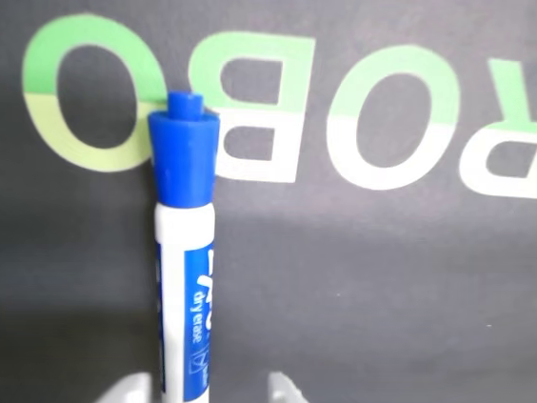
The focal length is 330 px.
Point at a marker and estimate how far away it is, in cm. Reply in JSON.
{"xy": [183, 130], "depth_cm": 7.7}
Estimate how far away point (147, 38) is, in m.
0.085
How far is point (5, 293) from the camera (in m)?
0.116
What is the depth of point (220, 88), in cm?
9.1
